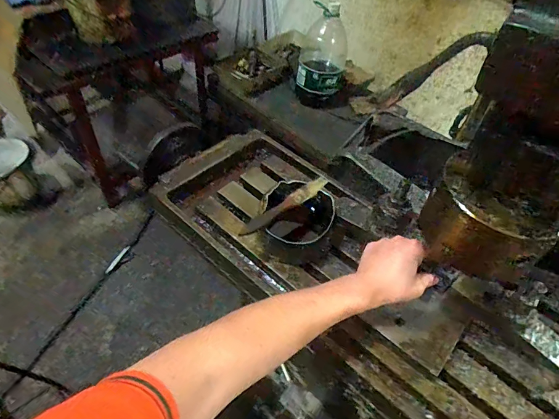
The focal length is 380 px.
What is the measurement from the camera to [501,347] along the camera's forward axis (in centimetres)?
46.9

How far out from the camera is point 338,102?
1.57 meters

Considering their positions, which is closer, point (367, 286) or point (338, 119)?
point (367, 286)

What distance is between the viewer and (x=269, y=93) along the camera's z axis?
174.9 centimetres

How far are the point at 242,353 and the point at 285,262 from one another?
0.22 metres

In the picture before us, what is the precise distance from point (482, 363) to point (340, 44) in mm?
1351

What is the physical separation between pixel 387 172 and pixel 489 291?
24.4 cm

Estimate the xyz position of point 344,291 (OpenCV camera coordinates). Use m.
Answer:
(0.069, 0.087, 0.409)

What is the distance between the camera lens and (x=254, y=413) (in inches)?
22.22

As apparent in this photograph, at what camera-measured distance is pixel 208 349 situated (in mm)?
296

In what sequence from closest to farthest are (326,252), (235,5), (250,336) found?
(250,336) < (326,252) < (235,5)

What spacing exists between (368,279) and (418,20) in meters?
1.47

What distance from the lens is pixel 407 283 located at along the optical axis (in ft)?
1.43

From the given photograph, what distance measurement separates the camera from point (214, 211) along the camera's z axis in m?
0.60

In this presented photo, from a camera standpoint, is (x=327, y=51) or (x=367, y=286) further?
(x=327, y=51)

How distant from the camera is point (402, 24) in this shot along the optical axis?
1567mm

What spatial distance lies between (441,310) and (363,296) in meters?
0.14

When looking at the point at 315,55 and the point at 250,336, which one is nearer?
the point at 250,336

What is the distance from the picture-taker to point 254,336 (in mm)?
327

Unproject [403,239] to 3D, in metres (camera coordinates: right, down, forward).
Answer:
(0.150, 0.036, 0.463)

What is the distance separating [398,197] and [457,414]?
25.4 centimetres

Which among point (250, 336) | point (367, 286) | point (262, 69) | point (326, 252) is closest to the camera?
point (250, 336)

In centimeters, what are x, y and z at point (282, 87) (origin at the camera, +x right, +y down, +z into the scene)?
(1.4, -55.7, 174.9)
